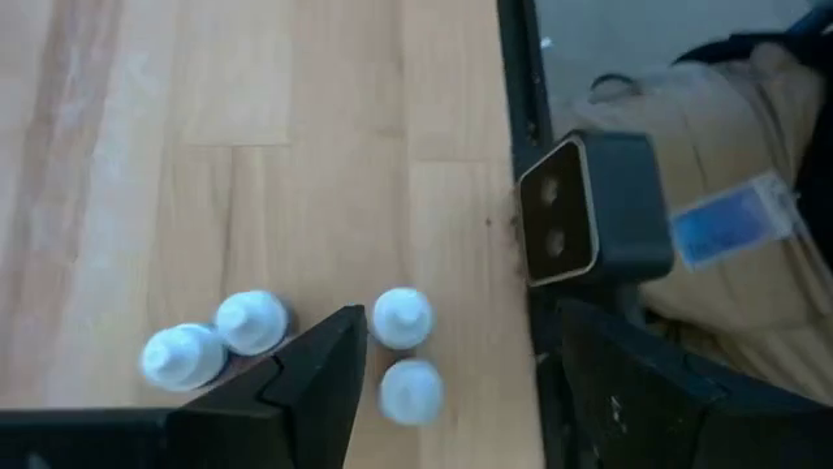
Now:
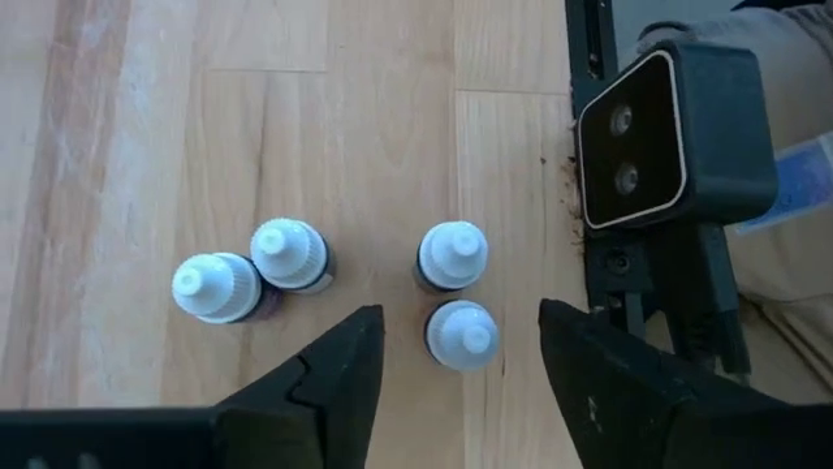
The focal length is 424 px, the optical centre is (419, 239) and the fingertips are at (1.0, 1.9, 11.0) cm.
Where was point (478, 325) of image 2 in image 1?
[427, 382]
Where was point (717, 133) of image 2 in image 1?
[621, 208]
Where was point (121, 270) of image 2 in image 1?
[92, 339]
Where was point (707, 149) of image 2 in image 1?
[613, 222]
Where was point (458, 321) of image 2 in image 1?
[408, 380]
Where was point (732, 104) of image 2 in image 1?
[631, 184]
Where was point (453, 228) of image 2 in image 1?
[402, 294]
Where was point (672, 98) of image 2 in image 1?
[583, 179]
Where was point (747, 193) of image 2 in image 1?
[648, 259]
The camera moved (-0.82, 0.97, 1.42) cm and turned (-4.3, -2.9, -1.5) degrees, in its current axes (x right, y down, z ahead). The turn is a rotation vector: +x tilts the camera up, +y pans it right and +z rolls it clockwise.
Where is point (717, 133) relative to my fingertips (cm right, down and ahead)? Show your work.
In image 1: (621, 208)
Lens distortion: small
Without the rotation = (621, 208) rotated by (4.3, 2.9, 1.5) degrees = (651, 180)
Parallax in x = 651 - 717 = -66 px
Pixels from centre = 651 - 419 = 232 px
Depth = (focal length * move right - pixels from centre * move ahead) / parallax = (424 * (-0.82) - 232 * 1.42) / (-66) = (-347.68 - 329.44) / (-66) = -677.12 / (-66) = 10.3 cm
Right of the camera ~ 7.4 cm
Down from the camera ~ -2.6 cm
From the fingertips = (right, down, depth) - fingertips = (7.4, -2.6, 10.3) - (1.0, 1.9, 11.0) = (6.4, -4.5, -0.7) cm
Would closing now pinch that exact spot? no
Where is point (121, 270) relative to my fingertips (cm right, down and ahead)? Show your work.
In image 1: (92, 339)
Lens distortion: small
Without the rotation = (92, 339) rotated by (4.3, 2.9, 1.5) degrees = (127, 295)
Parallax in y = 295 - 270 = 25 px
Pixels from centre = 295 - 239 = 56 px
Depth = (focal length * move down - pixels from centre * move ahead) / parallax = (424 * 0.97 - 56 * 1.42) / 25 = (411.28 - 79.52) / 25 = 331.76 / 25 = 13.3 cm
Right of the camera ~ -9.5 cm
Down from the camera ~ 1.0 cm
From the fingertips = (right, down, depth) - fingertips = (-9.5, 1.0, 13.3) - (1.0, 1.9, 11.0) = (-10.5, -0.9, 2.3) cm
Would closing now pinch that exact spot? no
